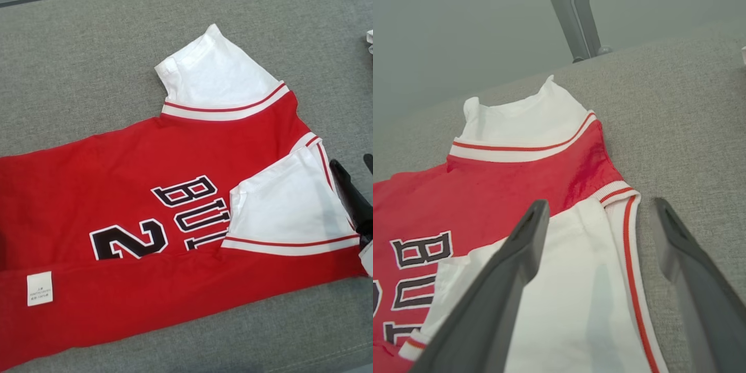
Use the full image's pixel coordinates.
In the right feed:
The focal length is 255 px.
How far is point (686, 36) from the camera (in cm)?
31.0
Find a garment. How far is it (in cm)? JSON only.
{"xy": [507, 176], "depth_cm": 22.1}
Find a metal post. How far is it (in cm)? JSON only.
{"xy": [576, 26], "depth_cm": 57.1}
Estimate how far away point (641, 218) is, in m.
0.174
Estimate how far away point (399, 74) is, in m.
0.675
